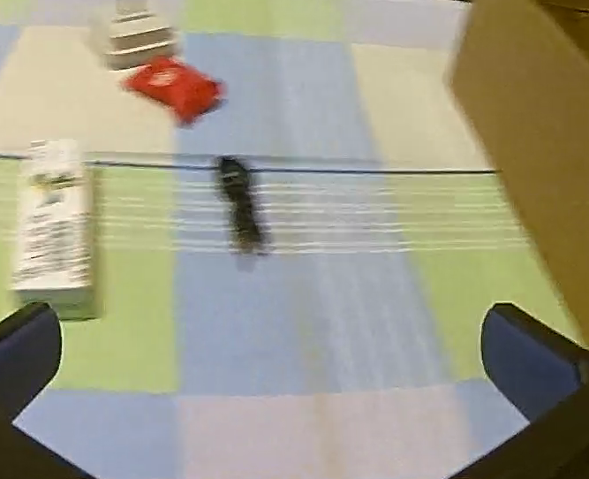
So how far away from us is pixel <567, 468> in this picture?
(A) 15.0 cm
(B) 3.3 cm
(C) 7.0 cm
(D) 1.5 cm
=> (C)
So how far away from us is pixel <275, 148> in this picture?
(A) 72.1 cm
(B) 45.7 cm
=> (B)
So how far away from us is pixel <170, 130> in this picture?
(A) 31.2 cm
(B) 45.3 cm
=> (B)
